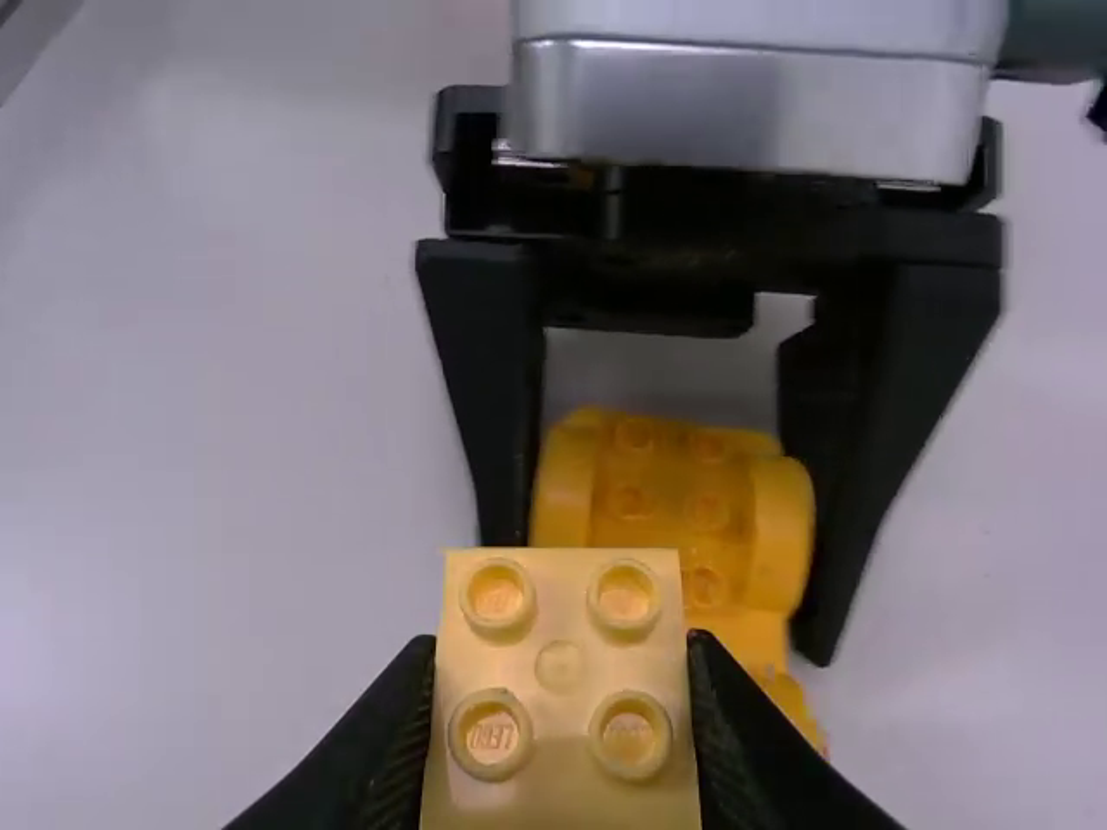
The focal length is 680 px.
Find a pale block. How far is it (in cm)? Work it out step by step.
Position in the image: (559, 727)
Endpoints: (435, 688), (689, 688)
Size in pixels = 689 - 435 = 254 px
Real size ≈ 3.2 cm
Distance from the camera = focal length · real size / size in pixels = 680 · 3.2 / 254 = 8.6 cm
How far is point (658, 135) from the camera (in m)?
0.085
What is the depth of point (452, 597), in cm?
9.0
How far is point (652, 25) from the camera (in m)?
0.082
